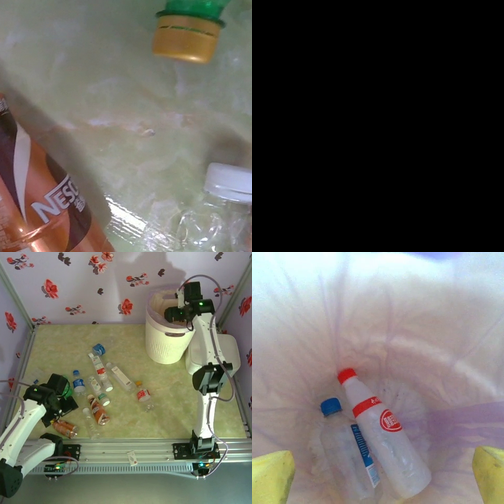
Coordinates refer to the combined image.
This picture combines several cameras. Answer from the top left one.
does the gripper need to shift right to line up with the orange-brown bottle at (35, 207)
no

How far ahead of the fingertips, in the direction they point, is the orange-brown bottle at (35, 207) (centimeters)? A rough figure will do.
4

